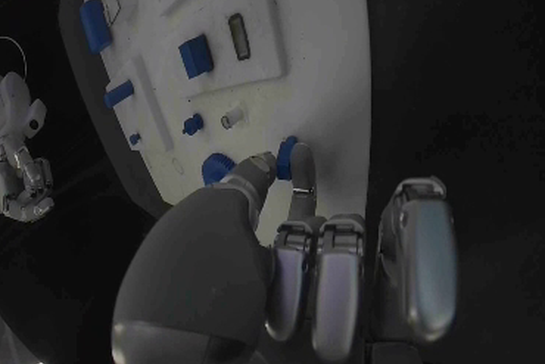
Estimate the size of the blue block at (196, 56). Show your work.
Actual size ≈ 2.1 cm
Edges: (191, 39), (201, 72)
Apparent size = √((201 - 191)² + (72 - 39)²) = 34 px
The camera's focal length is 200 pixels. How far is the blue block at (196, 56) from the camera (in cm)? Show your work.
Depth = focal length × actual size / apparent size = 200 × 2.1 / 34 = 12.4 cm
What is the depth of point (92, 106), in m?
0.453
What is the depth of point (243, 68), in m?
0.125
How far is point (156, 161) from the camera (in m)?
0.322
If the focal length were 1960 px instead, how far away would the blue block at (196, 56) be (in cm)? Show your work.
Depth = focal length × actual size / apparent size = 1960 × 2.1 / 34 = 121.1 cm
